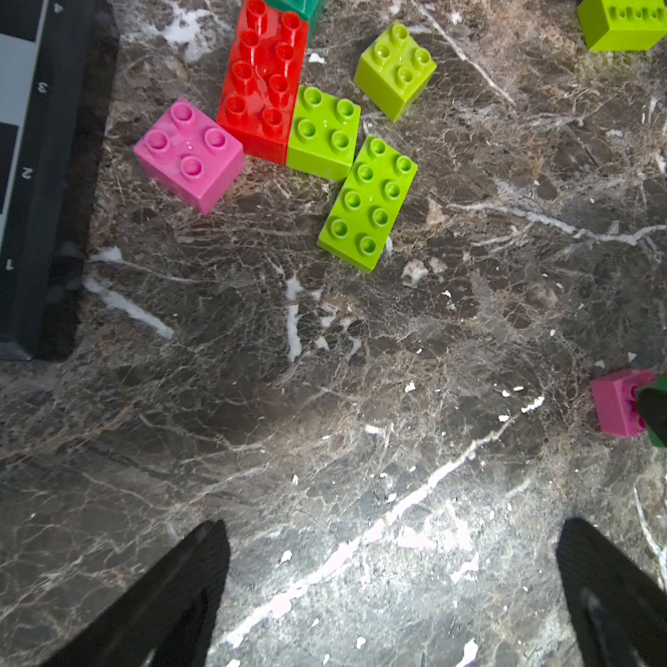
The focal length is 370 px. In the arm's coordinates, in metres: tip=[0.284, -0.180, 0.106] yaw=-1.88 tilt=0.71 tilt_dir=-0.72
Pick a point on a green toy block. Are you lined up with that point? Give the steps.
Green toy block: at (357, 230)
Going straight down, the gripper lands at: (324, 467)
Gap right in the image ≈ 0.012 m
Gap up in the image ≈ 0.111 m
Image right, in the arm's axes = (cos(yaw), sin(yaw)) = (cos(-1.88), sin(-1.88)) = (-0.304, -0.953)
Image up, in the arm's axes = (-sin(yaw), cos(yaw)) = (0.953, -0.304)
Move = gap right × image right + gap up × image up = 0.012 × (-0.304, -0.953) + 0.111 × (0.953, -0.304) = (0.102, -0.045) m
New position = tip + move = (0.284, -0.180) + (0.102, -0.045) = (0.386, -0.225) m
Length of the move = √(0.102² + (-0.045)²) = 0.111 m
Lined up (within 0.02 m)? 0.111 ≥ 0.02, so no
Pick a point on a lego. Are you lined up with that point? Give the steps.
Lego: at (186, 151)
Going straight down, the gripper lands at: (324, 467)
Gap right in the image ≈ -0.066 m
Gap up in the image ≈ 0.129 m
Image right, in the arm's axes = (cos(yaw), sin(yaw)) = (cos(-1.88), sin(-1.88)) = (-0.304, -0.953)
Image up, in the arm's axes = (-sin(yaw), cos(yaw)) = (0.953, -0.304)
Move = gap right × image right + gap up × image up = -0.066 × (-0.304, -0.953) + 0.129 × (0.953, -0.304) = (0.143, 0.024) m
New position = tip + move = (0.284, -0.180) + (0.143, 0.024) = (0.427, -0.156) m
Length of the move = √(0.143² + 0.024²) = 0.145 m
Lined up (within 0.02 m)? 0.145 ≥ 0.02, so no
